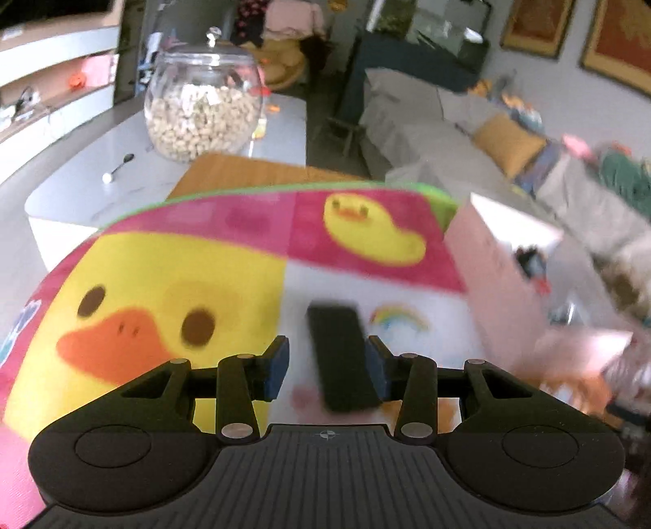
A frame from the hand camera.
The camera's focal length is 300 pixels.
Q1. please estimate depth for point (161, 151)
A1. Roughly 0.561 metres from the viewpoint.

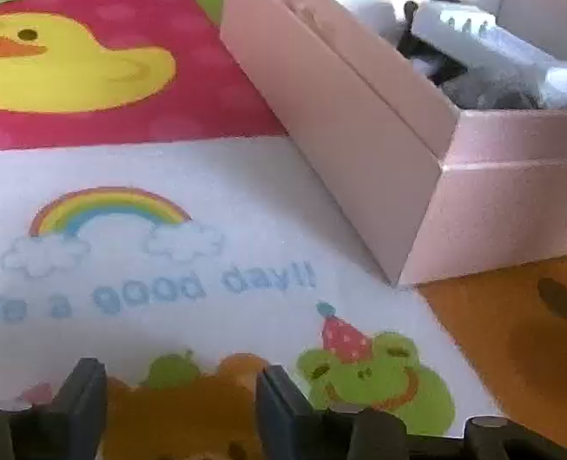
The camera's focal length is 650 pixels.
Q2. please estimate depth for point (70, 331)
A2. Roughly 0.180 metres from the viewpoint.

